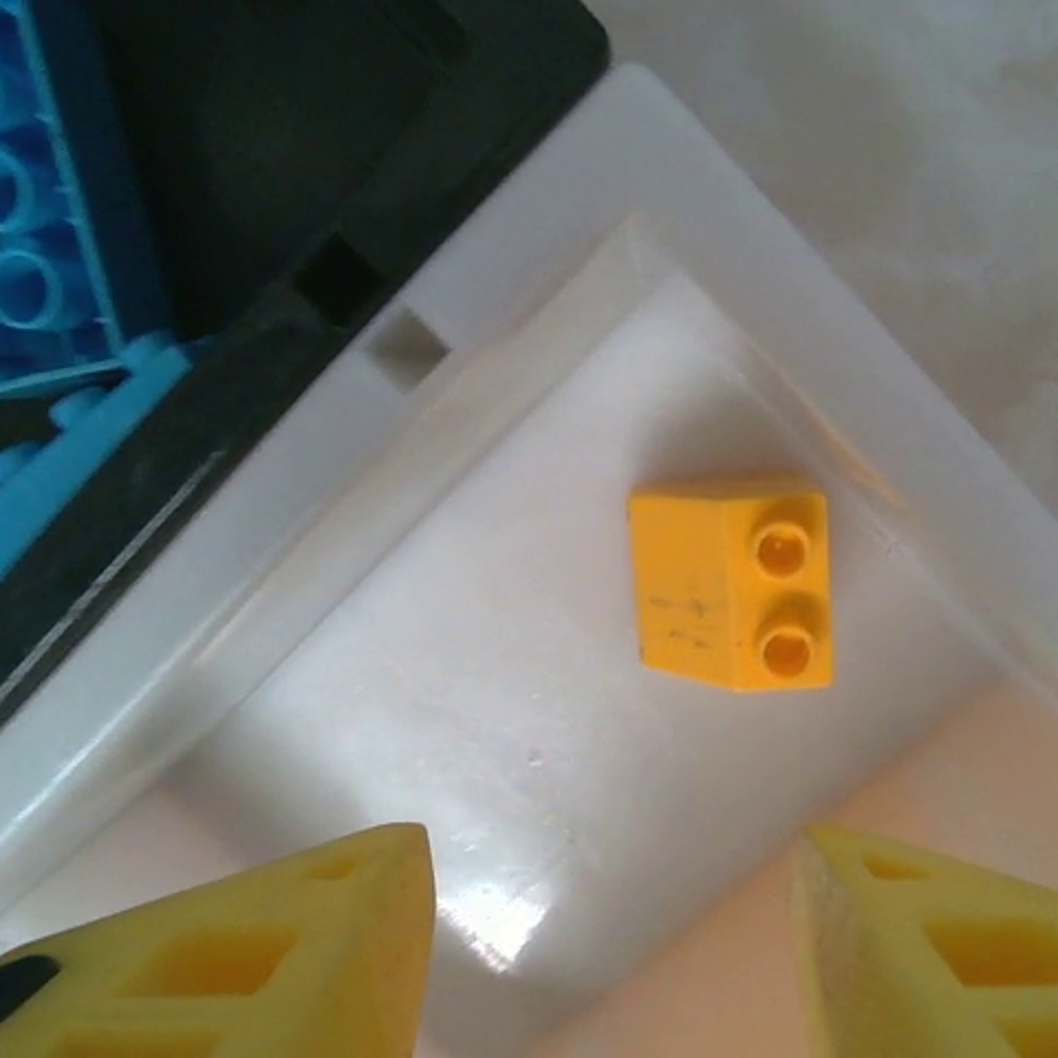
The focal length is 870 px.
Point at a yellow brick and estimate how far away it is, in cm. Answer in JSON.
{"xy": [730, 549], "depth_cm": 14.0}
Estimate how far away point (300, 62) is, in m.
0.15
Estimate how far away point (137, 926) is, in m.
0.07
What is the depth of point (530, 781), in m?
0.18
